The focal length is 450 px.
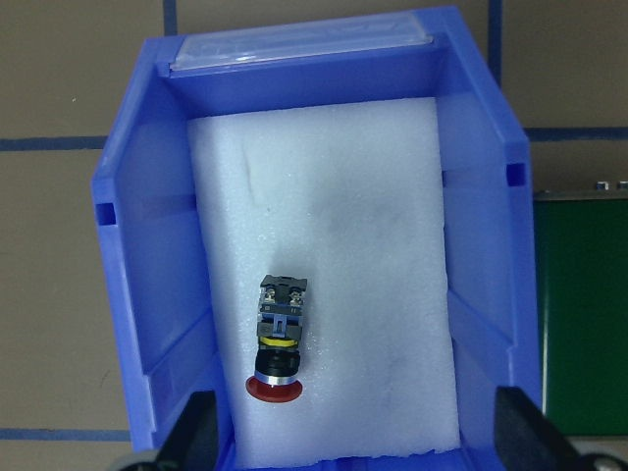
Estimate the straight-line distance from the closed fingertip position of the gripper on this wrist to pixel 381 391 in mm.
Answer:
173

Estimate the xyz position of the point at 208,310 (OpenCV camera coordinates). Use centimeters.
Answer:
(-7.6, 5.3, 31.6)

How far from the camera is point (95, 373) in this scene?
0.357 m

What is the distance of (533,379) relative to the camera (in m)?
0.222

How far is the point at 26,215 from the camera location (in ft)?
1.128

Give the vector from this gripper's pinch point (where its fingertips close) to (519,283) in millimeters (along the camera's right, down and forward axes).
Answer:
(85, -35, 58)

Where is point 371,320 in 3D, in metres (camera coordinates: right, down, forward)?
(0.037, 0.060, 0.318)

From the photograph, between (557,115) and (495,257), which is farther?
(557,115)

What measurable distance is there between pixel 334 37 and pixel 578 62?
184mm

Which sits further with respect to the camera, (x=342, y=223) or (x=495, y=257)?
(x=342, y=223)

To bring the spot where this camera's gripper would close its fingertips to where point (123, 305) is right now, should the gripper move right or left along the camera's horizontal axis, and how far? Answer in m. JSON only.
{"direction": "left", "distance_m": 0.106}

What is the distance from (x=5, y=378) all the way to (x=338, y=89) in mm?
341

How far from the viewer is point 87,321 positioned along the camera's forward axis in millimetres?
353

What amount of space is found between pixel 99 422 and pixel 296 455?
16.4 cm

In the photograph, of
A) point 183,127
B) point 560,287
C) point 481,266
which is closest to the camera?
point 481,266

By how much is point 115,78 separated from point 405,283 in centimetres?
25.9

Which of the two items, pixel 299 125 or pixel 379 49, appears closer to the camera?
pixel 379 49

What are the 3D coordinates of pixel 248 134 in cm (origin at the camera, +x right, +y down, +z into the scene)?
(-4.8, -6.9, 31.5)

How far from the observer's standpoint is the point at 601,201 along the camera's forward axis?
0.267m

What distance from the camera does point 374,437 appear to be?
32.6 cm

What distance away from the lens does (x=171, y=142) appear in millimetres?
285

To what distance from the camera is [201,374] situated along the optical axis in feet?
0.956

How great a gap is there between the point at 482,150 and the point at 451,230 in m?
0.077

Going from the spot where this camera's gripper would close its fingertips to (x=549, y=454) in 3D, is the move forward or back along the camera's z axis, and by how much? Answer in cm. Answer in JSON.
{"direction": "back", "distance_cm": 5.6}

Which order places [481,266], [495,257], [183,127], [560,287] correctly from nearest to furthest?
[495,257] → [481,266] → [560,287] → [183,127]

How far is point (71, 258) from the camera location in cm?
34.7

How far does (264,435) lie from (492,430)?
0.758 feet
